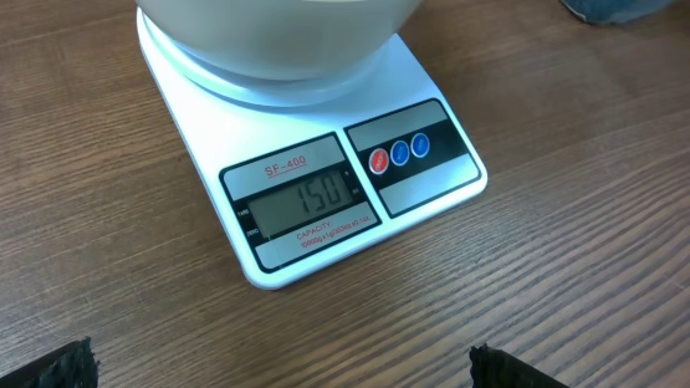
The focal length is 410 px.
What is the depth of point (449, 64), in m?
0.287
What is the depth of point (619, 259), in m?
0.247
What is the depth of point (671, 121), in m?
0.307
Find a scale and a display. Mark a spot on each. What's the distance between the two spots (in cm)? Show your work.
Scale: pixel (335, 157), depth ≈ 21.1 cm
Display: pixel (305, 200), depth ≈ 20.0 cm
Gap in the image plane ≈ 2.8 cm
Depth gap = 21.1 − 20.0 = 1.1 cm
Distance = √(gap in the image plane² + depth gap²) = √(2.8² + 1.1²) = 3.0 cm
